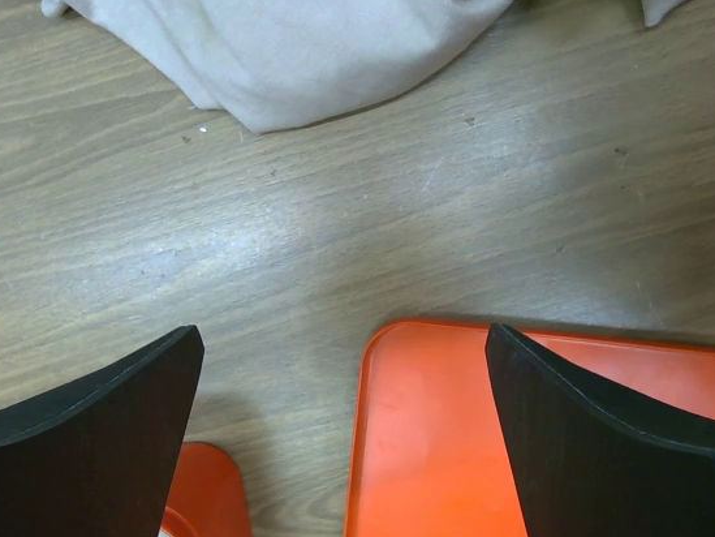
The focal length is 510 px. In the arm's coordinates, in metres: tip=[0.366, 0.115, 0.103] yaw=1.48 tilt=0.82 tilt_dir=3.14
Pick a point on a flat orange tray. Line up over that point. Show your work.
Flat orange tray: at (462, 478)
Where the gripper would land: (365, 303)
Error right in the picture ~ 0.045 m
Error up in the picture ~ -0.084 m
Picture right, in the arm's axes = (cos(yaw), sin(yaw)) = (cos(1.48), sin(1.48)) = (0.091, 0.996)
Picture up, in the arm's axes = (-sin(yaw), cos(yaw)) = (-0.996, 0.091)
Move = error right * picture right + error up * picture up = 0.045 * (0.091, 0.996) + (-0.084) * (-0.996, 0.091) = (0.088, 0.037) m
Goal = tip + move = (0.366, 0.115) + (0.088, 0.037) = (0.454, 0.152) m
Length of the move = sqrt(0.088**2 + 0.037**2) = 0.095 m
Already lined up (within 0.02 m)? 0.095 >= 0.02, so no
